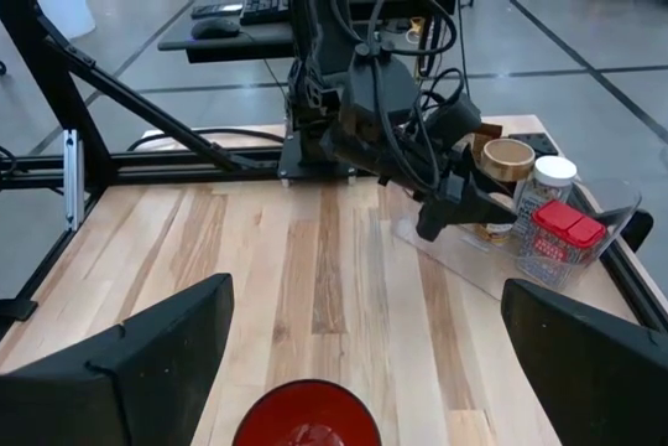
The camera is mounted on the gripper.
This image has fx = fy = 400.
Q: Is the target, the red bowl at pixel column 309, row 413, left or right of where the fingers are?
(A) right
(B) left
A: (B)
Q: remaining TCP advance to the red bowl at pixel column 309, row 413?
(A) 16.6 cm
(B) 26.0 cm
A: (A)
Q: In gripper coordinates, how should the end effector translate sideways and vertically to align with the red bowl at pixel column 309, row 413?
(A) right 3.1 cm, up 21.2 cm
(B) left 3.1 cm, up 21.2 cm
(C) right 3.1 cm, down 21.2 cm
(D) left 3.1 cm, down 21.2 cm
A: (D)
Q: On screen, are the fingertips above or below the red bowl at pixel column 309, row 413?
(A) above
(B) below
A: (A)
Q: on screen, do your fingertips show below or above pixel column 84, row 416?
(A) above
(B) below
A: (A)
